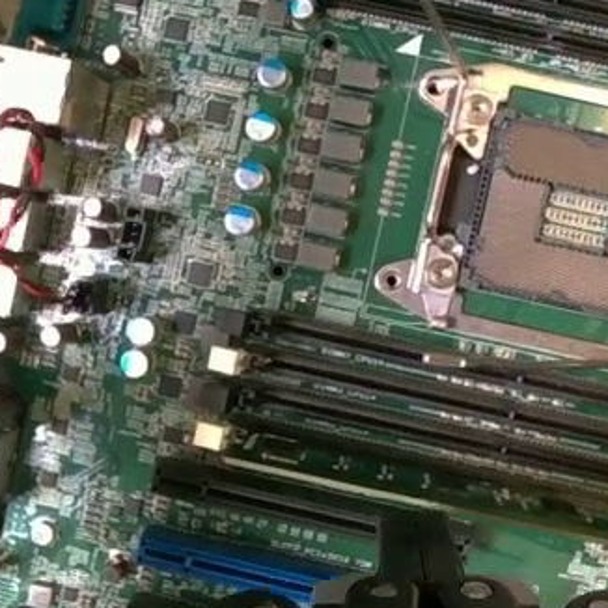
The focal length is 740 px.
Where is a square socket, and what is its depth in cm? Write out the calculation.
Position in the image: (580, 217)
Edges: (560, 303), (597, 135)
Size in the image = sqrt((597 - 560)^2 + (303 - 135)^2) = 172 px
Physical size ≈ 4.8 cm
Distance from the camera = focal length * physical size / size in the image = 740 * 4.8 / 172 = 20.7 cm
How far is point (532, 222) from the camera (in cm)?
20.6
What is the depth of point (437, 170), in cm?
20.6
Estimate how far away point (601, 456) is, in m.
0.208
